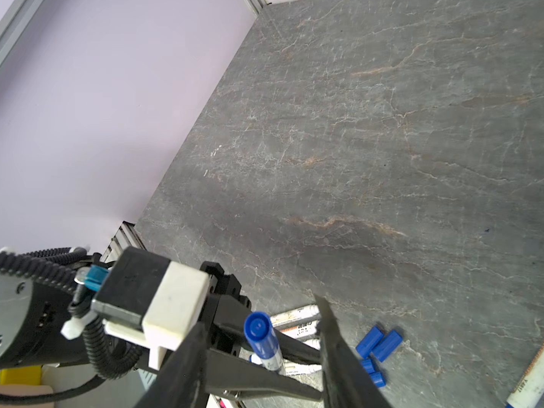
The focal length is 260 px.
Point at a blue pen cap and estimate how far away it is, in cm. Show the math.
Position in the image: (259, 331)
Edges: (247, 340), (274, 330)
Size in pixels = √((274 - 247)² + (340 - 330)²) = 29 px
Physical size ≈ 1.3 cm
Depth = focal length × physical size / size in pixels = 260 × 1.3 / 29 = 11.7 cm
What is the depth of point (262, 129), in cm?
54.7
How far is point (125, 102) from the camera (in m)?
0.63
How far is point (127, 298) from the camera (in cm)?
11.7
